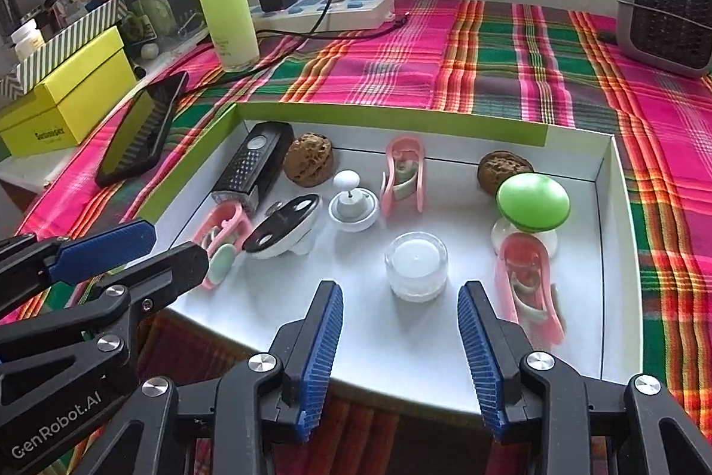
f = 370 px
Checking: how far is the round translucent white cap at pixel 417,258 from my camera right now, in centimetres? 15.5
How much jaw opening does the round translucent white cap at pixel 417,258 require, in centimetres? 2.6
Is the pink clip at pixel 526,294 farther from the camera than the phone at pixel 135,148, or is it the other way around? phone
